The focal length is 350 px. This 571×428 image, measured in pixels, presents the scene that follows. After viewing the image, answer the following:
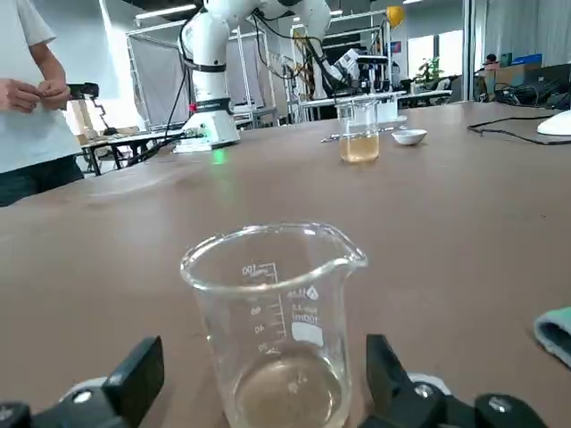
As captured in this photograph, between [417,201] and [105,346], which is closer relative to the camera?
[105,346]

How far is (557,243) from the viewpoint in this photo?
0.804ft

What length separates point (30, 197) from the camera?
2.282 ft

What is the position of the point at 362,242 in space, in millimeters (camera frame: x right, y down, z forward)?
(64, 22, 292)

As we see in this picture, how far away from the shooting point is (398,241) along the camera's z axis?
0.935 feet

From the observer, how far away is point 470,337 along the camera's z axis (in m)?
0.168

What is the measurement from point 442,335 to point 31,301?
290 mm

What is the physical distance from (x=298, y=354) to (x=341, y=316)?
2.5 cm

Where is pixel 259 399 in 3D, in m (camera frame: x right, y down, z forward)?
(-0.011, 0.074, 0.138)

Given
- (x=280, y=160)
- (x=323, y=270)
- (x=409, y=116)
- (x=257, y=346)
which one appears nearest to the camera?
(x=323, y=270)

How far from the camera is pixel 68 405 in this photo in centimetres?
10.2

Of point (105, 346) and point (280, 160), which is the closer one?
point (105, 346)

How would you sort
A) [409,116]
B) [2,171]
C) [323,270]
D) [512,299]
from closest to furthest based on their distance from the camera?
[323,270] < [512,299] < [2,171] < [409,116]

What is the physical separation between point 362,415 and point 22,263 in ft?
1.206

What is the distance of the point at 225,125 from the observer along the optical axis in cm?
114.6

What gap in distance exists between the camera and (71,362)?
190mm

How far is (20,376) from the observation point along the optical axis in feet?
0.605

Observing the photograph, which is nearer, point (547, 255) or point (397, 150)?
point (547, 255)

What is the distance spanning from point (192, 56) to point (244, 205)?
825 mm

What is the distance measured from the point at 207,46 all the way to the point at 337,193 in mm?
834

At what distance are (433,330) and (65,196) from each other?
70.4 cm

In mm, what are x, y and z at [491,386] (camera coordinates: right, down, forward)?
(84, 70, 140)

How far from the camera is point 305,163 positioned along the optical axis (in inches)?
26.57
